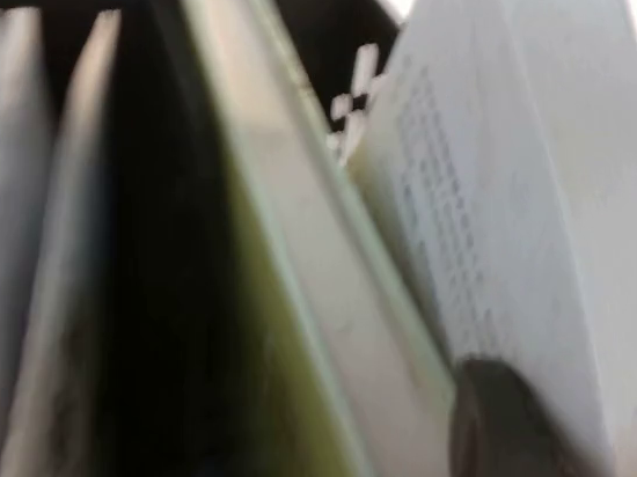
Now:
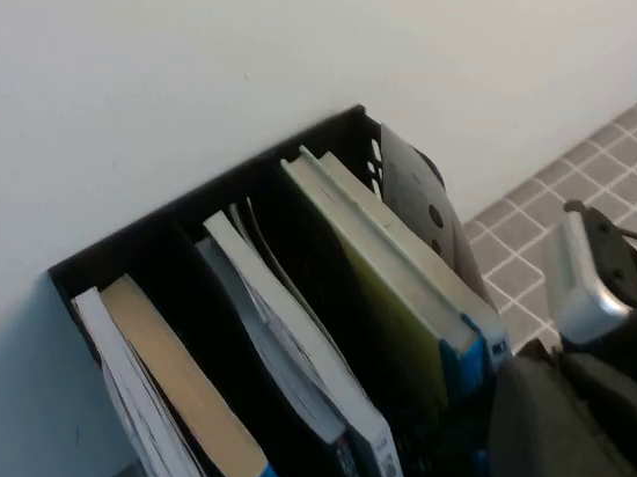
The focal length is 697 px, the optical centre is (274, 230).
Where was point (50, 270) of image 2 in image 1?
out of view
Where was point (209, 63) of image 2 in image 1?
out of view
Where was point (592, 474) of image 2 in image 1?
on the gripper
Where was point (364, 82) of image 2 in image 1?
out of view
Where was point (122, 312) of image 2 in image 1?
out of view
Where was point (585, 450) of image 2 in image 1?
on the gripper
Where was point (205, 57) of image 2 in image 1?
out of view
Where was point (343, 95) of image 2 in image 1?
out of view
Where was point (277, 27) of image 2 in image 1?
out of view
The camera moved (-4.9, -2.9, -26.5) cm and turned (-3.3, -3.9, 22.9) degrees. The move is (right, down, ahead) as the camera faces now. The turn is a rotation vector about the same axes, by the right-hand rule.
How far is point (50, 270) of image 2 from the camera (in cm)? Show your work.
Same point in image 1: out of view, so can't triangulate
Depth by eye ≈ 45.4 cm
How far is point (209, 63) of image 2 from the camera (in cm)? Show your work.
Same point in image 1: out of view, so can't triangulate
Depth by eye ≈ 42.6 cm
